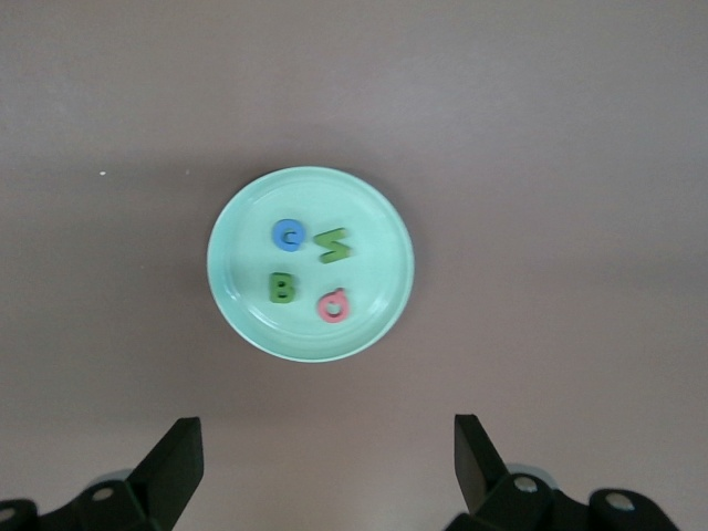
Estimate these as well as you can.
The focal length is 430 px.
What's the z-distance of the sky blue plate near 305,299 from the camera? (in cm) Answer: About 44.3 cm.
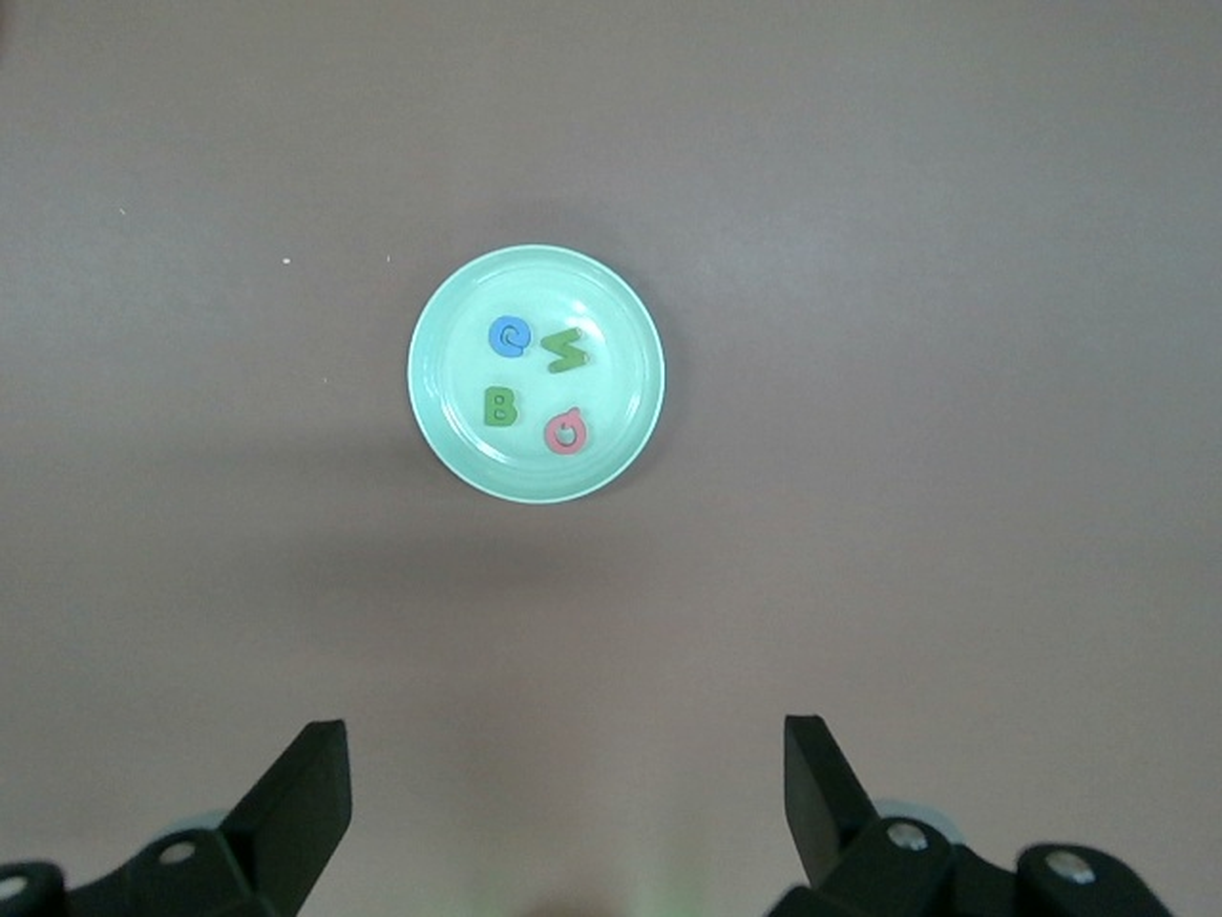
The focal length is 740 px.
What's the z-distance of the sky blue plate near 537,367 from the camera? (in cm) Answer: About 58.7 cm.
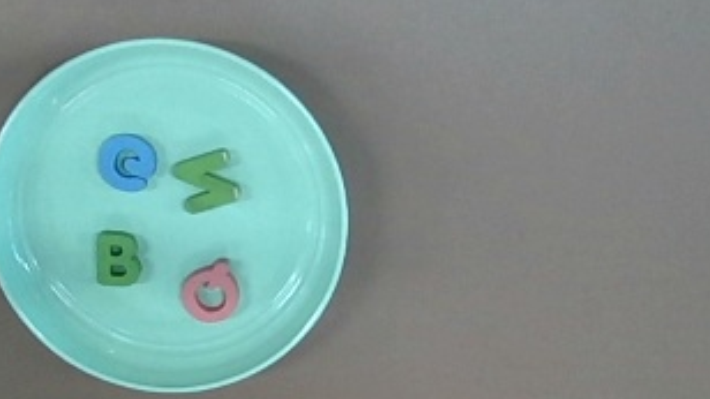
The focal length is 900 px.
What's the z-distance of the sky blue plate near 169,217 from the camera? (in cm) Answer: About 50.4 cm.
